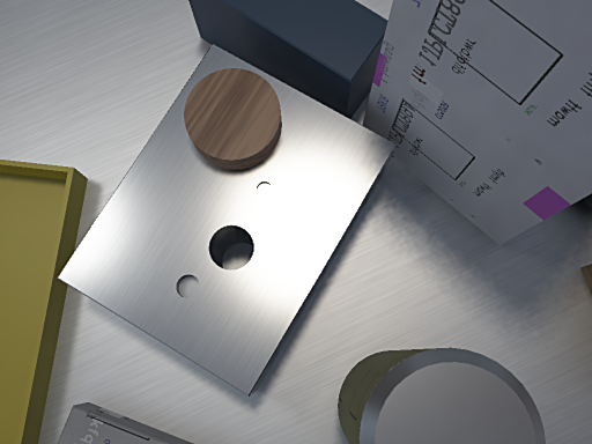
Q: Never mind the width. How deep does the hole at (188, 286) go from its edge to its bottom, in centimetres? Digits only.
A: 0.6
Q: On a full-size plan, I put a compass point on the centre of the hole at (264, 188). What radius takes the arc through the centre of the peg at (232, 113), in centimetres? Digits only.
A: 3.2
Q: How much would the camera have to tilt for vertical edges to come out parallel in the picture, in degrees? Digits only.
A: 78
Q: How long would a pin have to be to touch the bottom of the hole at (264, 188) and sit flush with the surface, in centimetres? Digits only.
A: 0.3
